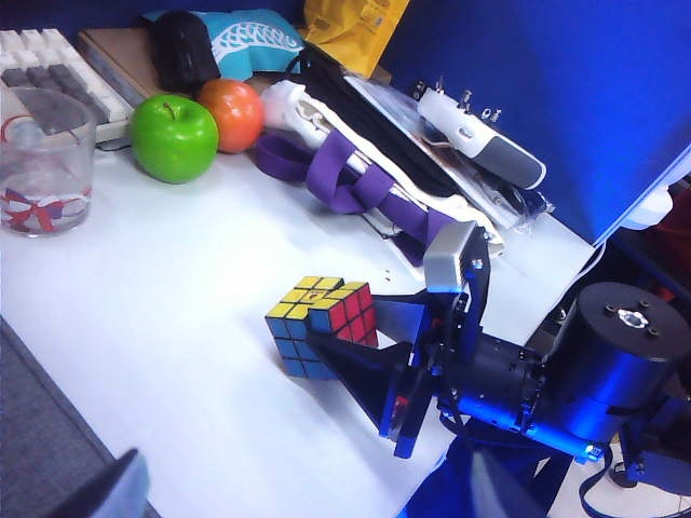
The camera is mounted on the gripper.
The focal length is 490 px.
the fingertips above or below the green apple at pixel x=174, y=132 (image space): Below
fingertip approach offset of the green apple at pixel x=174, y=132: 15.0 inches
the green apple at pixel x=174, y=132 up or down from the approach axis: Down
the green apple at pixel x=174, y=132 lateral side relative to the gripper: Left
